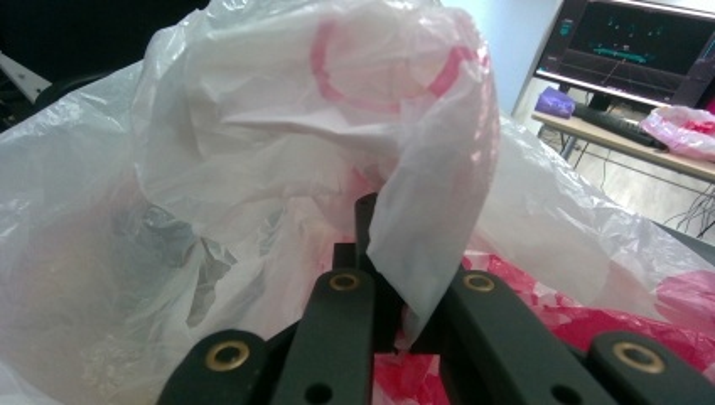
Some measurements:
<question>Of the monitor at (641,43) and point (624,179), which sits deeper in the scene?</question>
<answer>point (624,179)</answer>
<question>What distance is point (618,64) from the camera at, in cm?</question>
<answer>150.3</answer>
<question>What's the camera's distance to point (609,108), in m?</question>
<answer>1.605</answer>
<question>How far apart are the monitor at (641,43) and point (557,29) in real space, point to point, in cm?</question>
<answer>31.3</answer>
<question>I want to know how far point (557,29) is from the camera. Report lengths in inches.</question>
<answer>61.0</answer>
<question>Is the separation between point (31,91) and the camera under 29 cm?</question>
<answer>no</answer>
